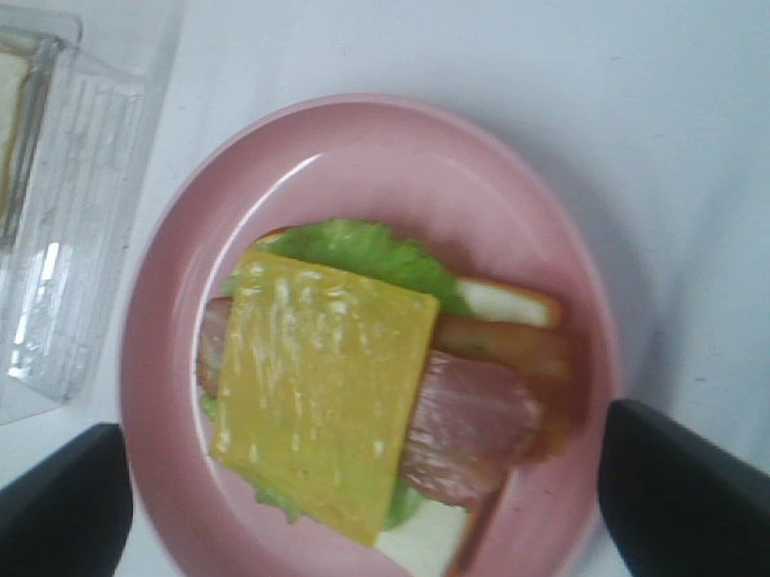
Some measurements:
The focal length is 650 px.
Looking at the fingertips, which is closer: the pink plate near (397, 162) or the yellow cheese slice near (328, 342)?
the yellow cheese slice
